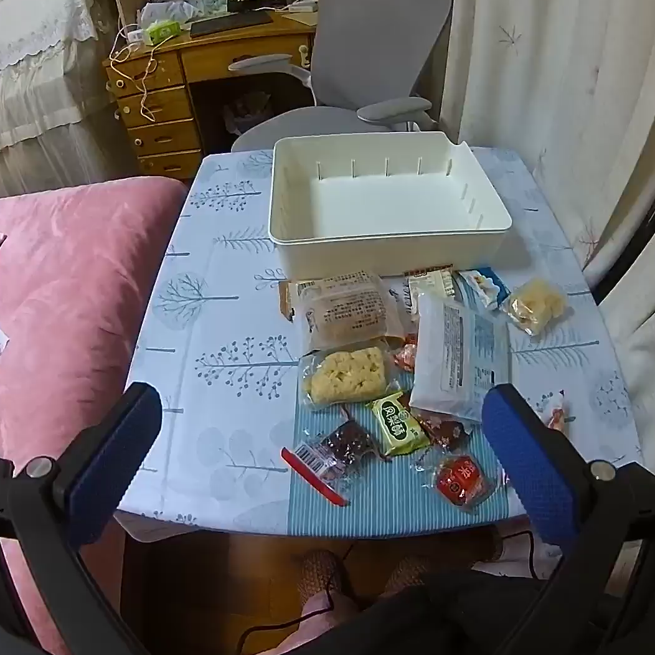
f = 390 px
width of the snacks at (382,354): 6 cm.
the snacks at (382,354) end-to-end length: 10 cm.
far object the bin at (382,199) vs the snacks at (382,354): The bin.
